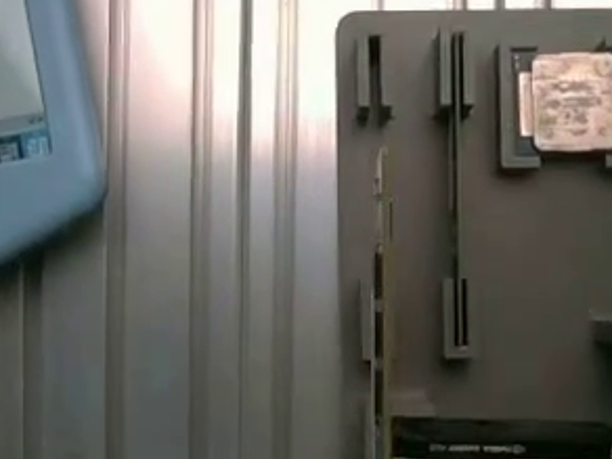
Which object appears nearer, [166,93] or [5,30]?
[5,30]

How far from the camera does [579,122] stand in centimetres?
37.1

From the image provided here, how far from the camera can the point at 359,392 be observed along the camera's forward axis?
0.382m

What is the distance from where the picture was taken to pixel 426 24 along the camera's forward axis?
392mm

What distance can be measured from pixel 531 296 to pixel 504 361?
0.033m

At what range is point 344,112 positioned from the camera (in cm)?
39.1

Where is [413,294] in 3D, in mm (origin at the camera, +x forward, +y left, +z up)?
(379, -50, -30)

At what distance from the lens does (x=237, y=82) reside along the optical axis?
15.73 inches

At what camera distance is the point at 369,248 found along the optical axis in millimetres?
385

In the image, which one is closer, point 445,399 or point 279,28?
point 445,399

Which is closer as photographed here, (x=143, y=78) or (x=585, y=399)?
(x=585, y=399)

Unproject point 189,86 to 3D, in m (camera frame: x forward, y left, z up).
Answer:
(0.400, 0.054, 0.066)

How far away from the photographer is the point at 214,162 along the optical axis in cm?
39.6

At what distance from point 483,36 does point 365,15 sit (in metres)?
0.055

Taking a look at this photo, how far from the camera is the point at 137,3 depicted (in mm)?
404

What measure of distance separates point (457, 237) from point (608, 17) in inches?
4.96

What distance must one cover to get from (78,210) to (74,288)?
4.8 cm

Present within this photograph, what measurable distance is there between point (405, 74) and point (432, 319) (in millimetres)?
114

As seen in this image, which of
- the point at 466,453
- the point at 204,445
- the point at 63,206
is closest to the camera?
the point at 466,453

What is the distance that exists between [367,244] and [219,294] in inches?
2.90

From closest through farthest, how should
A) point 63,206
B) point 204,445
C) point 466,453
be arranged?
point 466,453
point 63,206
point 204,445

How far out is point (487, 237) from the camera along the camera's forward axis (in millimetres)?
381

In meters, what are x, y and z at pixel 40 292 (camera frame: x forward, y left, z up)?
(0.394, 0.125, -0.030)
